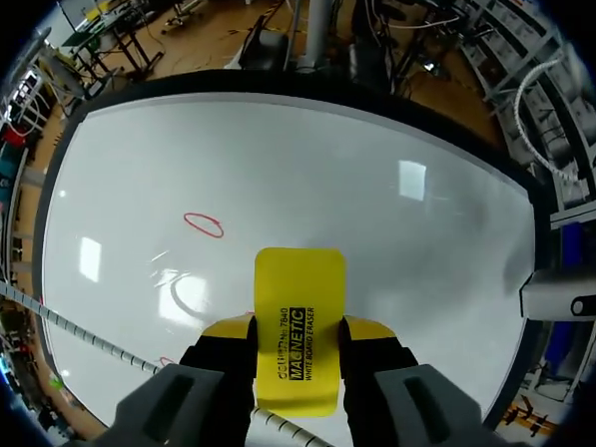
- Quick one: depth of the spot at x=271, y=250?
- roughly 102 mm
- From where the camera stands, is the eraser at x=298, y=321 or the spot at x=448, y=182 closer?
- the eraser at x=298, y=321
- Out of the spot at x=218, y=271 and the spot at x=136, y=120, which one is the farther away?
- the spot at x=136, y=120
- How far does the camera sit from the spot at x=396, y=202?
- roughly 187 mm
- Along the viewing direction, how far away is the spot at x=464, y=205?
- roughly 190 mm
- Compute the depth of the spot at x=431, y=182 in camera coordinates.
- roughly 193 mm
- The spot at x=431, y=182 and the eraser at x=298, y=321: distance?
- roughly 199 mm
